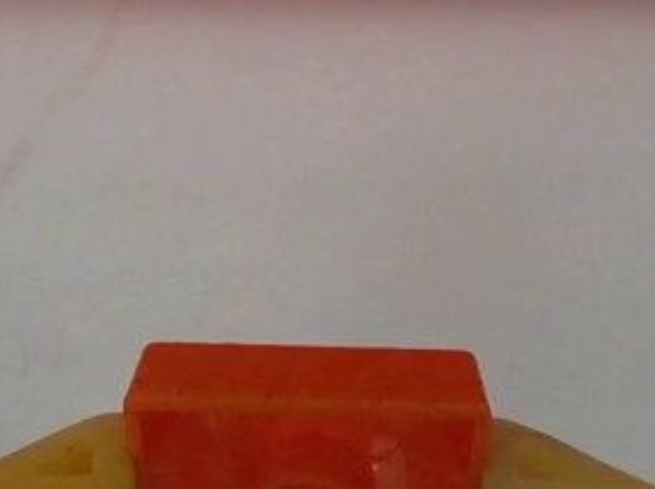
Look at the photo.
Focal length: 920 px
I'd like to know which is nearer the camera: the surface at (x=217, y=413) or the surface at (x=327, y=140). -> The closer one is the surface at (x=217, y=413).
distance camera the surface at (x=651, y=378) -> The surface at (x=651, y=378) sits about 207 mm away.
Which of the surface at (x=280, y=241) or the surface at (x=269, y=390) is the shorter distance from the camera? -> The surface at (x=269, y=390) is nearer the lens.
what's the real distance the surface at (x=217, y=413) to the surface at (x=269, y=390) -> They're about 5 mm apart.
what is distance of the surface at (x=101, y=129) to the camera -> That's 221 mm.
